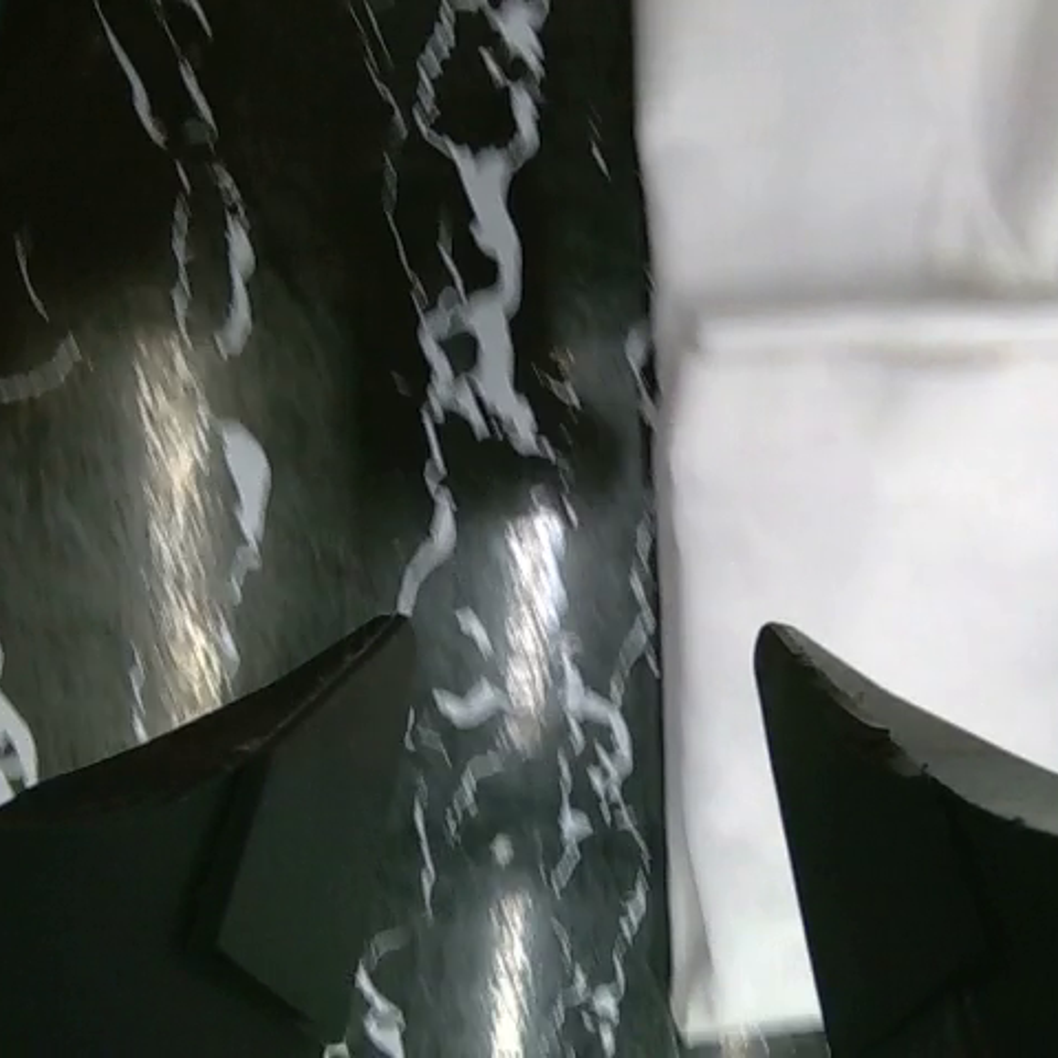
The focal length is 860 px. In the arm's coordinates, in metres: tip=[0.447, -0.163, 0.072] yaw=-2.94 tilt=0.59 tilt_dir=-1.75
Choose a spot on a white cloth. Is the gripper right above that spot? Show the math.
White cloth: pixel (909, 153)
Spot straight below the gripper: (525, 535)
Gap right in the picture ~ 0.085 m
Gap up in the picture ~ 0.087 m
Picture right, in the arm's axes = (cos(yaw), sin(yaw)) = (cos(-2.94), sin(-2.94)) = (-0.980, -0.200)
Picture up, in the arm's axes = (-sin(yaw), cos(yaw)) = (0.200, -0.980)
Move = gap right * picture right + gap up * picture up = 0.085 * (-0.980, -0.200) + 0.087 * (0.200, -0.980) = (-0.066, -0.102) m
Goal = tip + move = (0.447, -0.163) + (-0.066, -0.102) = (0.381, -0.265) m
Length of the move = sqrt((-0.066)**2 + (-0.102)**2) = 0.121 m
Lined up (within 0.02 m)? 0.121 >= 0.02, so no
